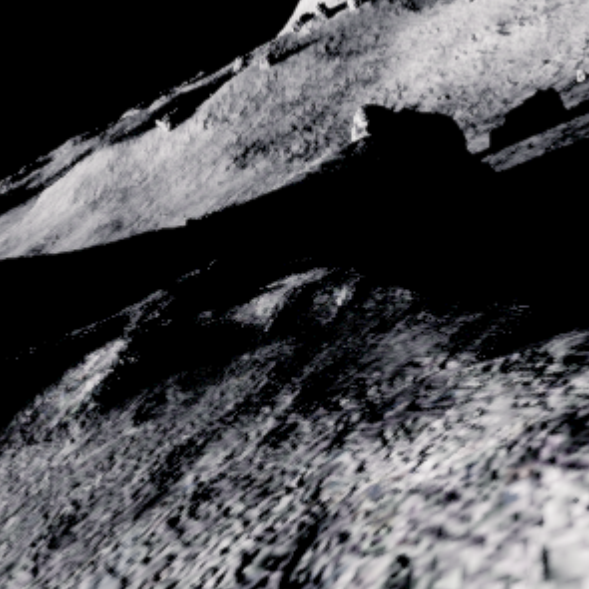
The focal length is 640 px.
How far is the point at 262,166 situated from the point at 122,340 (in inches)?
2674

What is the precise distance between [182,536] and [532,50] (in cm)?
5517

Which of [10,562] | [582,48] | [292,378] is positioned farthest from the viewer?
[582,48]

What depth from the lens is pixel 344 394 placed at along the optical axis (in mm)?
2283

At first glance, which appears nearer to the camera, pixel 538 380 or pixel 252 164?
pixel 538 380

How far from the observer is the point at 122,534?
6.63ft

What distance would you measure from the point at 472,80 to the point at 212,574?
5684 centimetres

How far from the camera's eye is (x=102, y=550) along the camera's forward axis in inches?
77.9

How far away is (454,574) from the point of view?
3.17 feet

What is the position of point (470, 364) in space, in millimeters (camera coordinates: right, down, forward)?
(589, 233, 2039)

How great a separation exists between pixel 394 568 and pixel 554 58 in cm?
4909

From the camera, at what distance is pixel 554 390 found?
1419 mm

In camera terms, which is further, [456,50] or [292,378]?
[456,50]

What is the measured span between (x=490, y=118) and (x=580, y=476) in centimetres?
3566

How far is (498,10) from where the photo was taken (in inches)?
2616

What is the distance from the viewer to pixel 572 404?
4.22 feet

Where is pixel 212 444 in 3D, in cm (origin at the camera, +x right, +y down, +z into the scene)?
(-28, 56, 244)

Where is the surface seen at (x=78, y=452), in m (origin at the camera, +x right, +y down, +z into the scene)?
(-0.94, 0.74, 3.12)

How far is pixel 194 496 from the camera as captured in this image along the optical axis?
6.64ft

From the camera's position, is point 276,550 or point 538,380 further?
point 538,380

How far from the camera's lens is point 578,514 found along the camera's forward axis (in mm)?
920

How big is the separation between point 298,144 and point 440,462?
237ft

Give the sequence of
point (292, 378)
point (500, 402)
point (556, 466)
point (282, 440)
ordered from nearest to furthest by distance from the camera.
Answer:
point (556, 466)
point (500, 402)
point (282, 440)
point (292, 378)
